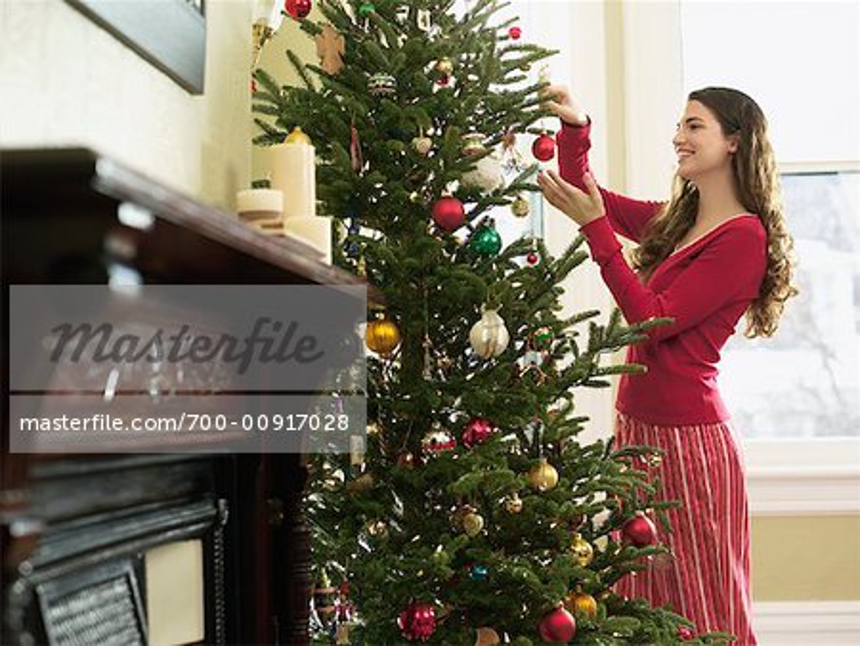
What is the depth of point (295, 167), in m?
1.76
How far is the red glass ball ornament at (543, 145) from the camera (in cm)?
259.4
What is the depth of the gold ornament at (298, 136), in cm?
199.9
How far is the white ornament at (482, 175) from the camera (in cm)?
238.5
